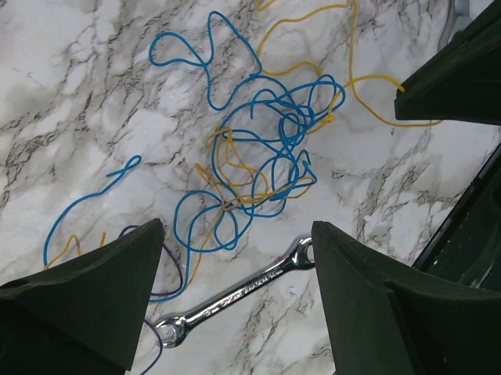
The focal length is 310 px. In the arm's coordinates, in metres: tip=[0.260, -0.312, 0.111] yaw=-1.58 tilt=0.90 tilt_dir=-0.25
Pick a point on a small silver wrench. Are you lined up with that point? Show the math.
Small silver wrench: at (174, 327)
Going straight down, the gripper lands at: (210, 214)
Error right in the image ≈ -0.028 m
Error up in the image ≈ -0.085 m
Image right, in the arm's axes = (cos(yaw), sin(yaw)) = (cos(-1.58), sin(-1.58)) = (-0.009, -1.000)
Image up, in the arm's axes = (-sin(yaw), cos(yaw)) = (1.000, -0.009)
Move = error right · image right + error up · image up = -0.028 · (-0.009, -1.000) + (-0.085) · (1.000, -0.009) = (-0.085, 0.029) m
Target = tip + move = (0.260, -0.312) + (-0.085, 0.029) = (0.175, -0.283) m
Length of the move = √((-0.085)² + 0.029²) = 0.090 m
Lined up (within 0.02 m)? 0.090 ≥ 0.02, so no
